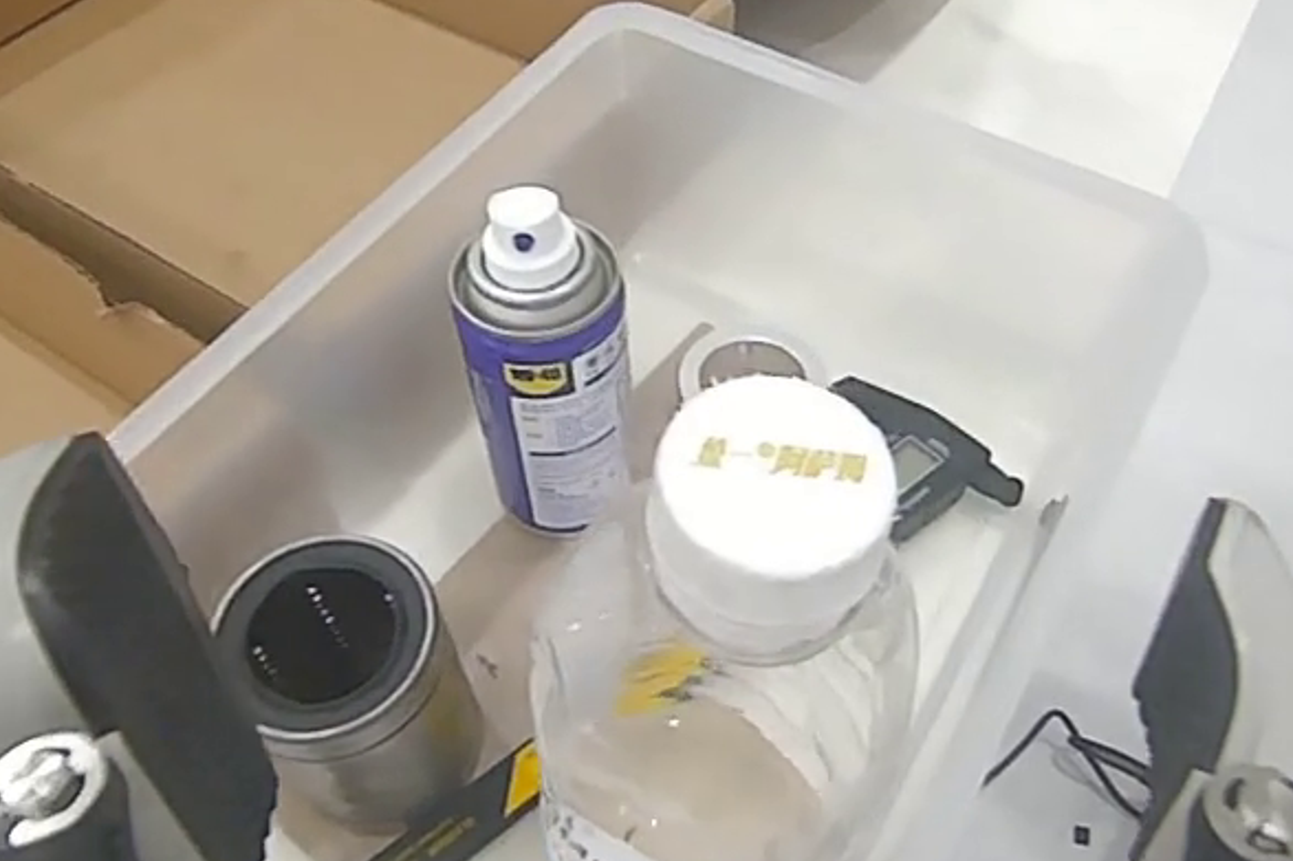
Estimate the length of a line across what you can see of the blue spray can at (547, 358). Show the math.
Actual span: about 4.3 cm
Endpoints: (467, 379), (627, 339)
Span in pixels = sqrt((627 - 467)^2 + (379 - 339)^2) = 165 px
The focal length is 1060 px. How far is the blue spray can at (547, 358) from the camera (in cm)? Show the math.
Distance = focal length * actual span / span in pixels = 1060 * 4.3 / 165 = 27.6 cm
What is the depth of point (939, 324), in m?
0.371
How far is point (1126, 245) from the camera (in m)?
0.293
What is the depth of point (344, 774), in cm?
23.7
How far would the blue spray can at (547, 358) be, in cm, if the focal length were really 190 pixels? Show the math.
Distance = focal length * actual span / span in pixels = 190 * 4.3 / 165 = 5.0 cm
